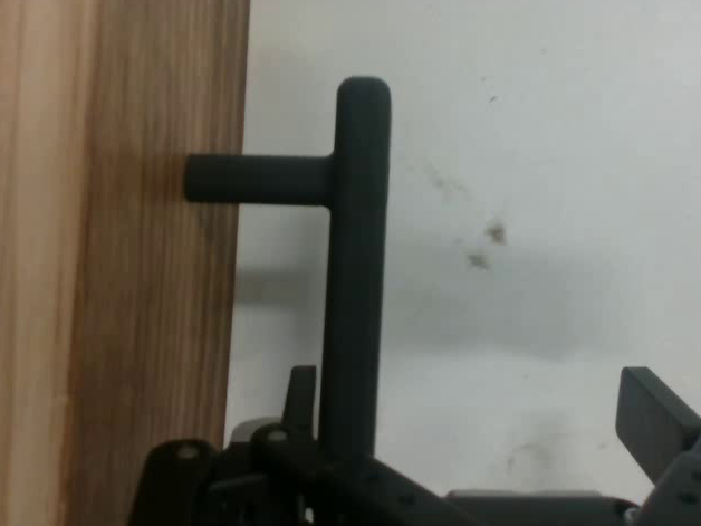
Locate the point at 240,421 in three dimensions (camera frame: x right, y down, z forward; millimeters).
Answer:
(-41, 59, 251)

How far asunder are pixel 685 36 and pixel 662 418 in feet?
0.522

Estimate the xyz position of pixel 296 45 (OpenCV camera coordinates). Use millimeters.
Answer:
(-21, -84, 261)

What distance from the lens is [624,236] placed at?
24.1 cm

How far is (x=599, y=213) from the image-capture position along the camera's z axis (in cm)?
24.3

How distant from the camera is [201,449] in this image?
122 mm

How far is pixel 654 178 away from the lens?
242mm

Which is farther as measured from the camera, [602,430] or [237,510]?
[602,430]

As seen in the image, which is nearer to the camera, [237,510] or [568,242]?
[237,510]

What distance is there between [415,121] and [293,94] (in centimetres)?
4.8

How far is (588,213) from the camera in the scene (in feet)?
0.798

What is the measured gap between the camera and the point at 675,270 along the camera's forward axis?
0.238 m

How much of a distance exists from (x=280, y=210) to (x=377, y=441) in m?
0.093

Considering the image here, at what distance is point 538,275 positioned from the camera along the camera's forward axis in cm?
24.4

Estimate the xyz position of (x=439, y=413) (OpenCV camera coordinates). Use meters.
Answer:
(0.032, 0.054, 0.244)

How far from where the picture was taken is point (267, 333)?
0.253m

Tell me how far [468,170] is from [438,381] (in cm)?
7.8

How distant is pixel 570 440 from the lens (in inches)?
9.36

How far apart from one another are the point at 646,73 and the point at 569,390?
0.117 m

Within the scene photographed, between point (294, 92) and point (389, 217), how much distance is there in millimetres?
61
